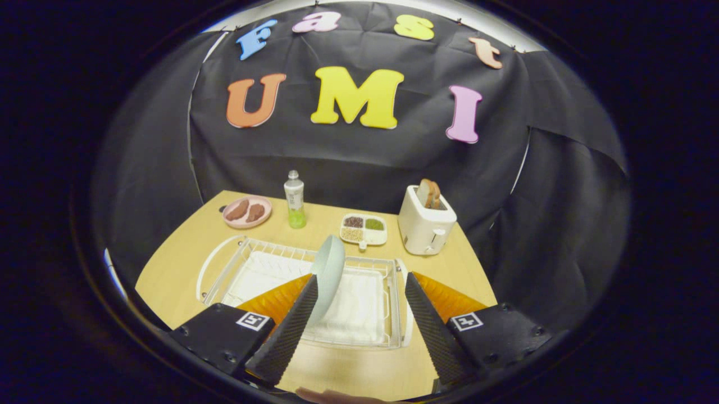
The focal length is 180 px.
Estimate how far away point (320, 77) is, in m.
0.53
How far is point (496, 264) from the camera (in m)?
0.73
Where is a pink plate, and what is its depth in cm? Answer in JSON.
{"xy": [238, 223], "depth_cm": 53.5}
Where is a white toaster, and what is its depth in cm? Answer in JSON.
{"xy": [425, 223], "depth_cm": 48.5}
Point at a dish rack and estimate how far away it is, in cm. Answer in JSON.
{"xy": [358, 324], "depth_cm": 31.0}
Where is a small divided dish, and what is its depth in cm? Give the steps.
Position in the image: (360, 226)
Edge pixels: (340, 226), (386, 232)
Size in pixels = √((386 - 340)² + (232 - 226)²) = 46 px
Actual size ≈ 16.4 cm
Depth = focal length × actual size / size in pixels = 180 × 16.4 / 46 = 64.2 cm
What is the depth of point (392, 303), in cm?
34.7
